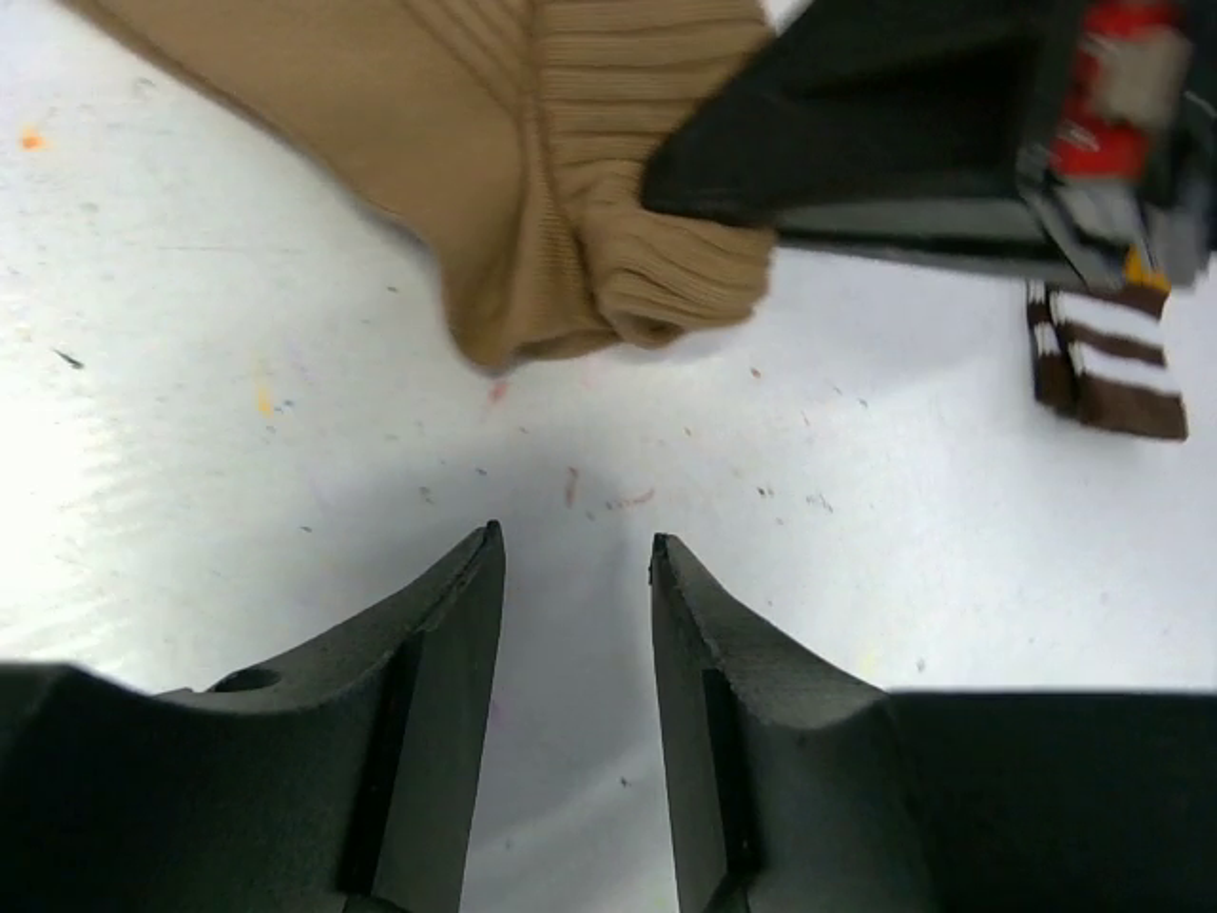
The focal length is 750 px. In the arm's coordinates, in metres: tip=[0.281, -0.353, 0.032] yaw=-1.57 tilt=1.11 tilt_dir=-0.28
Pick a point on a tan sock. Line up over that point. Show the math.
Tan sock: pixel (497, 124)
Spot straight below the gripper: (536, 552)
Gap right in the picture: about -0.018 m
Gap up in the picture: about 0.093 m
Picture right, in the arm's axes = (cos(yaw), sin(yaw)) = (cos(-1.57), sin(-1.57)) = (0.001, -1.000)
Picture up, in the arm's axes = (-sin(yaw), cos(yaw)) = (1.000, 0.001)
Move = gap right * picture right + gap up * picture up = -0.018 * (0.001, -1.000) + 0.093 * (1.000, 0.001) = (0.093, 0.018) m
Target = tip + move = (0.281, -0.353) + (0.093, 0.018) = (0.374, -0.335) m
Distance to move = sqrt(0.093^2 + 0.018^2) = 0.095 m
Already lined up (within 0.02 m)? 0.095 >= 0.02, so no
